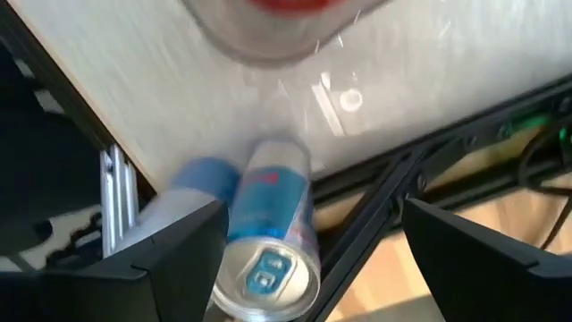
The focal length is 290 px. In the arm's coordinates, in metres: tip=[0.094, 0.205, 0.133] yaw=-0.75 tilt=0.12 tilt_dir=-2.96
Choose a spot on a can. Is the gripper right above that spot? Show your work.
Can: pixel (203, 184)
Going straight down, the gripper lands at: (317, 107)
Offset right in the picture ≈ -0.082 m
Offset up in the picture ≈ -0.045 m
Picture right, in the arm's axes = (cos(yaw), sin(yaw)) = (cos(-0.75), sin(-0.75)) = (0.732, -0.682)
Picture up, in the arm's axes = (-sin(yaw), cos(yaw)) = (0.682, 0.732)
Move = offset right · picture right + offset up · picture up = -0.082 · (0.732, -0.682) + (-0.045) · (0.682, 0.732) = (-0.091, 0.023) m
New position = tip + move = (0.094, 0.205) + (-0.091, 0.023) = (0.003, 0.228) m
Length of the move = √((-0.091)² + 0.023²) = 0.094 m
Lined up (within 0.02 m)? 0.094 ≥ 0.02, so no
